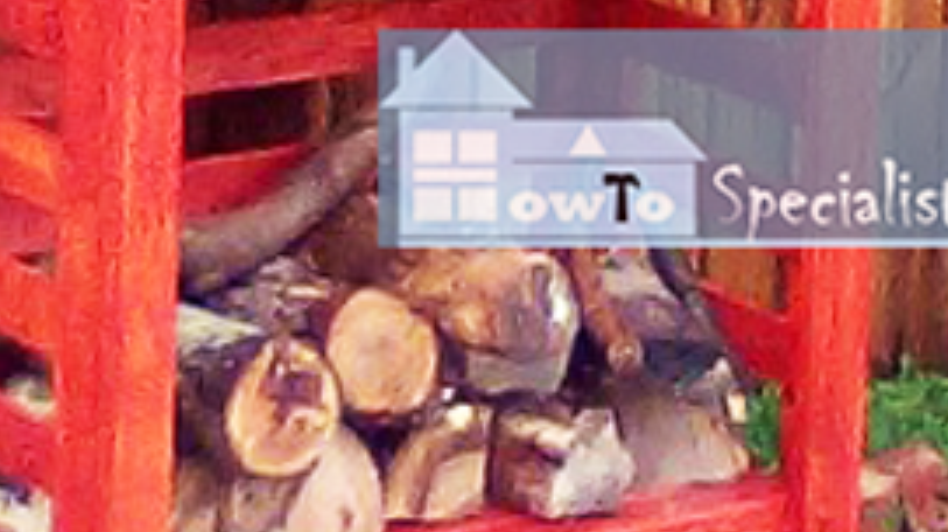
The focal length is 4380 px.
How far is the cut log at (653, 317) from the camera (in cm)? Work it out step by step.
Endpoints: (568, 257), (728, 404)
Actual span: about 28.3 cm
Span in pixels = sqrt((728 - 568)^2 + (404 - 257)^2) = 217 px
Distance from the camera = focal length * actual span / span in pixels = 4380 * 28.3 / 217 = 571.2 cm
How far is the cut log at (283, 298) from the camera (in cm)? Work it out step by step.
Endpoints: (210, 303), (326, 339)
Actual span: about 15.0 cm
Span in pixels = sqrt((326 - 210)^2 + (339 - 303)^2) = 121 px
Distance from the camera = focal length * actual span / span in pixels = 4380 * 15.0 / 121 = 543.0 cm
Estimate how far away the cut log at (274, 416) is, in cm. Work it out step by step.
Endpoints: (285, 335), (285, 480)
Actual span: about 17.3 cm
Span in pixels = 480 - 335 = 145 px
Distance from the camera = focal length * actual span / span in pixels = 4380 * 17.3 / 145 = 522.6 cm
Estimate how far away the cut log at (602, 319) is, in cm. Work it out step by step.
Endpoints: (580, 248), (626, 375)
Actual span: about 17.3 cm
Span in pixels = sqrt((626 - 580)^2 + (375 - 248)^2) = 135 px
Distance from the camera = focal length * actual span / span in pixels = 4380 * 17.3 / 135 = 561.3 cm
